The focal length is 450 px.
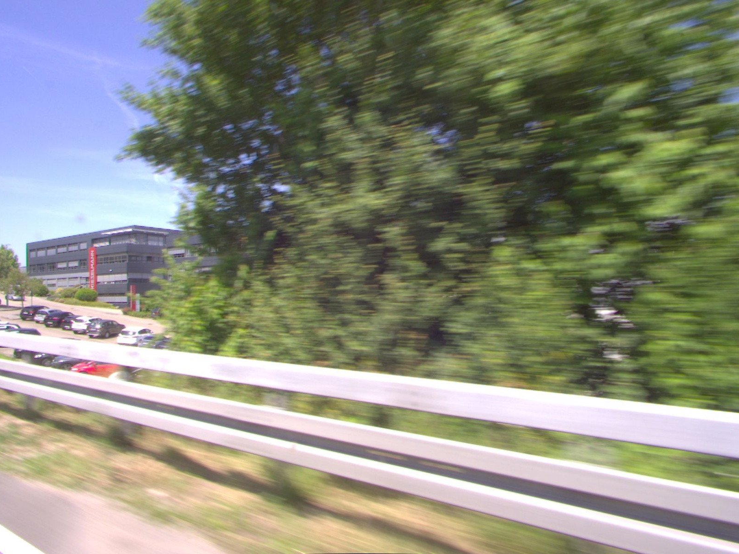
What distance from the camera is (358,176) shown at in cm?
643

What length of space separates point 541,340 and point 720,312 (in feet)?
6.64

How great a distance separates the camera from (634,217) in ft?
17.4

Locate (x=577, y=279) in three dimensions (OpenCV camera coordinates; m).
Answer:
(2.42, 0.03, 5.34)

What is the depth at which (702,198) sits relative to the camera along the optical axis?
5.50m

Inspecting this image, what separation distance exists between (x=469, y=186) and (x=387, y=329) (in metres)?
2.12

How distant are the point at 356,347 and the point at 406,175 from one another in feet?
7.20

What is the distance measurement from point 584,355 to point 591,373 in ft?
1.50

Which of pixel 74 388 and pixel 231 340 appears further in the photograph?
pixel 74 388

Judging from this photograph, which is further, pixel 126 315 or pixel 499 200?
pixel 126 315

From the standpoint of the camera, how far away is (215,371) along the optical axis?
28.9 feet

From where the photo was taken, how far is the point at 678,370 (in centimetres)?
477

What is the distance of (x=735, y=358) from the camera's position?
4450mm

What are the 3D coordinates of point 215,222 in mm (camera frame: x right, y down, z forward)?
(-3794, -1286, 11097)

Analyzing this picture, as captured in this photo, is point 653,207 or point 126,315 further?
point 126,315

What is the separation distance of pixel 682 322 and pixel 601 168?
184 cm

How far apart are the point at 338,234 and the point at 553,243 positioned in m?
2.96

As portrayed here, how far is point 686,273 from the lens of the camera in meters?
4.91

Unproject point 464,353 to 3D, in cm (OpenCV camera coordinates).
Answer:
(112, 87, 535)

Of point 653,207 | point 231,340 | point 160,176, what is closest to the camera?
point 653,207

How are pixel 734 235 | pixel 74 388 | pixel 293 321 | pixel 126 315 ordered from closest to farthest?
pixel 734 235, pixel 293 321, pixel 74 388, pixel 126 315

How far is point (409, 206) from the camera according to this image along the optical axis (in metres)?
5.95

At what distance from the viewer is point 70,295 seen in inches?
3102
